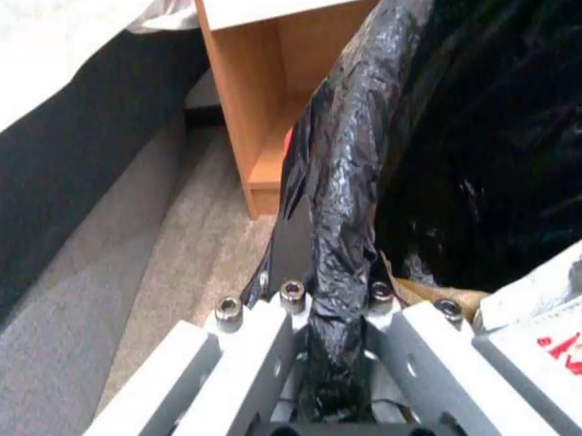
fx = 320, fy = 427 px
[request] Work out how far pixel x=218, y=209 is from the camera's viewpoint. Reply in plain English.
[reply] 652 millimetres, roughly.
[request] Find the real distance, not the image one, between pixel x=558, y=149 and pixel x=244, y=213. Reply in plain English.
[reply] My estimate is 508 millimetres.
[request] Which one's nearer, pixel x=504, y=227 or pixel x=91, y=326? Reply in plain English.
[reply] Pixel x=504, y=227 is nearer the lens.
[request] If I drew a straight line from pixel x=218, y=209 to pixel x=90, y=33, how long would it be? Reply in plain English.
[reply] My estimate is 373 millimetres.
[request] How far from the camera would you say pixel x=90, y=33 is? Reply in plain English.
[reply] The camera is 302 millimetres from pixel x=90, y=33.
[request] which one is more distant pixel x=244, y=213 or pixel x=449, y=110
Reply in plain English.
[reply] That's pixel x=244, y=213.
